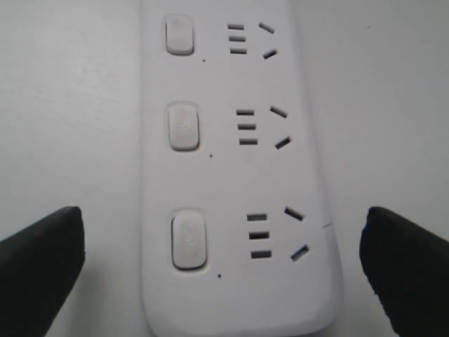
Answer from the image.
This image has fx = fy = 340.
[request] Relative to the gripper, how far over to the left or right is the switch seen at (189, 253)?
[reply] left by 13 mm
